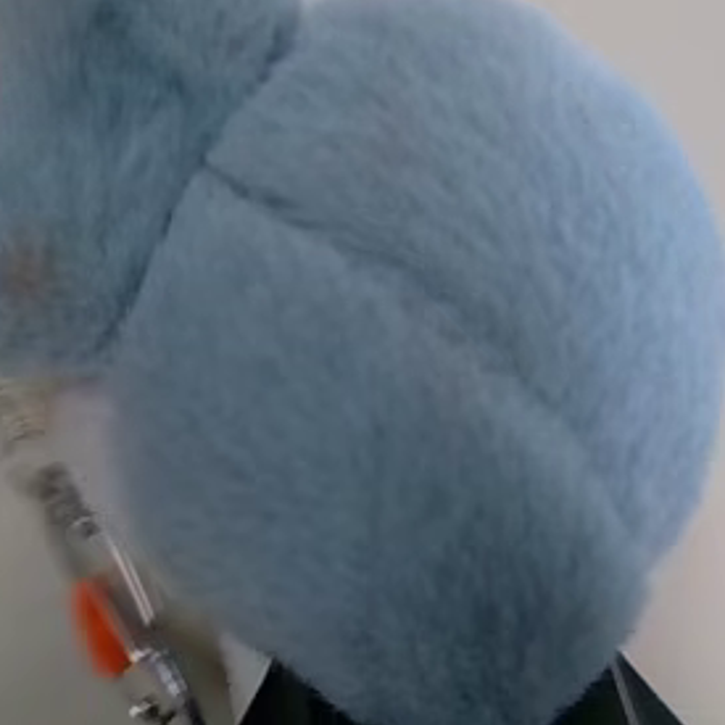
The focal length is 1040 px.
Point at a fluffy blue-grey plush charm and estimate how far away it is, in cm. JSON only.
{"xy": [373, 254], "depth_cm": 6.5}
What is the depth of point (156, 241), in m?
0.07
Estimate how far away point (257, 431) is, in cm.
6.4
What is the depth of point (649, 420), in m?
0.07
